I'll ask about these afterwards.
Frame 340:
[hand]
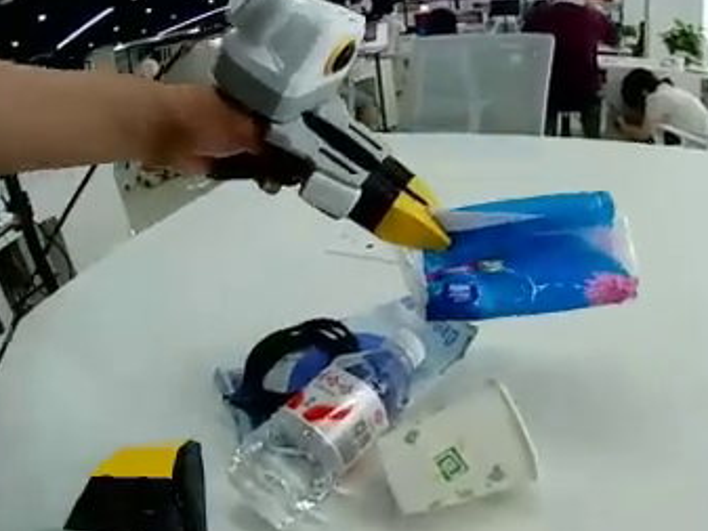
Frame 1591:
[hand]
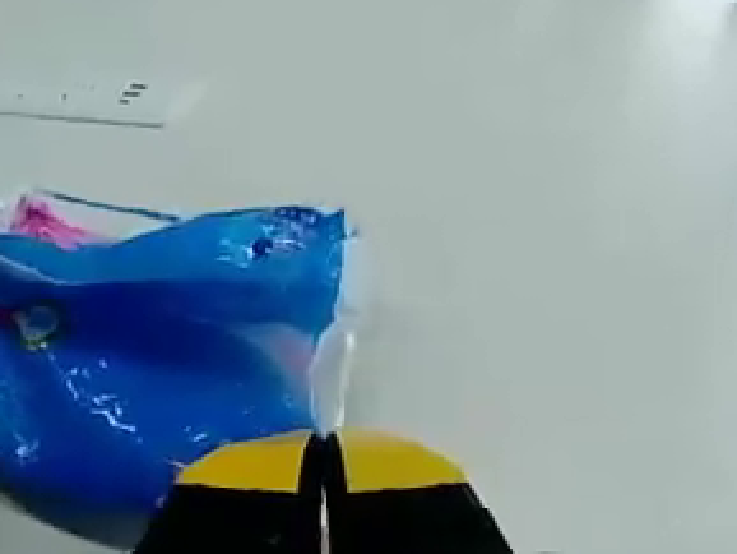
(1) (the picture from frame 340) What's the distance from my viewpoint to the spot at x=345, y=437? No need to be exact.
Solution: approx. 292 mm
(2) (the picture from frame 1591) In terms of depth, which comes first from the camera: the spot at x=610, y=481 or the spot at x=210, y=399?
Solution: the spot at x=210, y=399
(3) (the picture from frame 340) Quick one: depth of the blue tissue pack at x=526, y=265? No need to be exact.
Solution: approx. 261 mm
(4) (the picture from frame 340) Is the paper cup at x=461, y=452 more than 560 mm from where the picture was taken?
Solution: nope
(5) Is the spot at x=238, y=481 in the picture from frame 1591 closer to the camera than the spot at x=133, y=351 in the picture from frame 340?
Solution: yep
